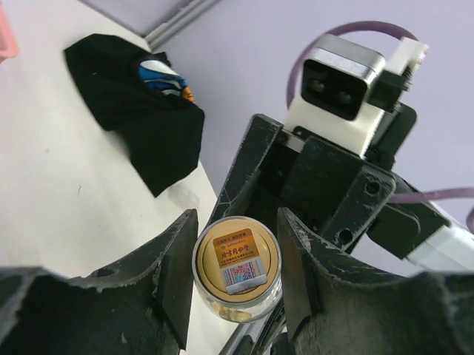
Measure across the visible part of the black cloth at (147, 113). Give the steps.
Physical size: about 29.2 cm
Edge pixels: (96, 34), (187, 174)
Apparent size = sqrt((187 - 96)^2 + (174 - 34)^2) = 167 px
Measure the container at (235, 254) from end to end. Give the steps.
Physical size: about 4.7 cm
Edge pixels: (235, 216), (237, 322)
Apparent size = sqrt((237 - 235)^2 + (322 - 216)^2) = 106 px
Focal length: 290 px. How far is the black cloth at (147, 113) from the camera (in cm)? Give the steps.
Distance from the camera = focal length * physical size / apparent size = 290 * 29.2 / 167 = 50.7 cm
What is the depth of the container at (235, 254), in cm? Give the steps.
Distance from the camera = focal length * physical size / apparent size = 290 * 4.7 / 106 = 12.9 cm
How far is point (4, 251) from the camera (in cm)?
26.6
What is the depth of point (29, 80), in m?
0.374
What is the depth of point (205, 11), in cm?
75.0
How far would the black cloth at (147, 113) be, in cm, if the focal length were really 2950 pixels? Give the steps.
Distance from the camera = focal length * physical size / apparent size = 2950 * 29.2 / 167 = 515.8 cm
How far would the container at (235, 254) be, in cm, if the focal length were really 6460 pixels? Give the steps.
Distance from the camera = focal length * physical size / apparent size = 6460 * 4.7 / 106 = 286.4 cm
